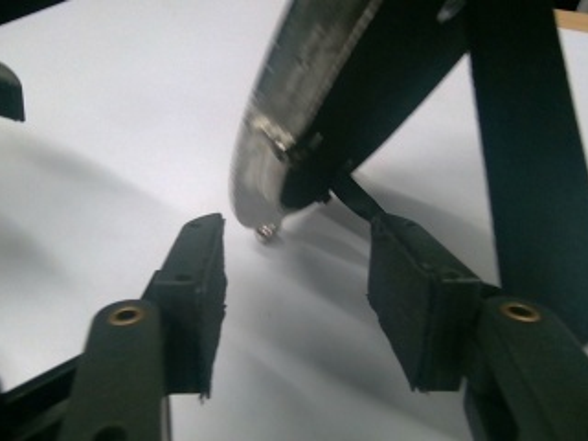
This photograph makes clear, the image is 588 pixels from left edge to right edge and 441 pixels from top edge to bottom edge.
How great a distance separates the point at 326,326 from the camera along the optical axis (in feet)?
0.510

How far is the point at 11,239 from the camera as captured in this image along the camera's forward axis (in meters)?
0.186

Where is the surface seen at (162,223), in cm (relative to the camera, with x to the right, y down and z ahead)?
(-6.5, 0.1, 19.3)

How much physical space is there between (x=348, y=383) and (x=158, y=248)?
0.333 feet

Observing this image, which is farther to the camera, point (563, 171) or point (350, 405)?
point (350, 405)

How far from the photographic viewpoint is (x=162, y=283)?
0.229ft

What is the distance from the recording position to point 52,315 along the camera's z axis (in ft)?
0.518

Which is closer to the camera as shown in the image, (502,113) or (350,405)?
(502,113)

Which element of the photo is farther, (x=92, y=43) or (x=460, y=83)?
(x=92, y=43)

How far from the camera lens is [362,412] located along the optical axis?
0.134m

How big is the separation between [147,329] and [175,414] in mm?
86

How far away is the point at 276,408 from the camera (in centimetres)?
13.4

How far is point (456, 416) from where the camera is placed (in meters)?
0.133

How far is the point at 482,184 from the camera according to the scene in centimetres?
20.8

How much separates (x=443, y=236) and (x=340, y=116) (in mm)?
92

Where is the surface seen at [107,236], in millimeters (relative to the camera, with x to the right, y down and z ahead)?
(-91, 8, 188)

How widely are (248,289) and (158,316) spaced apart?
100 mm

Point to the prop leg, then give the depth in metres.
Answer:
[541,166], 0.107 metres
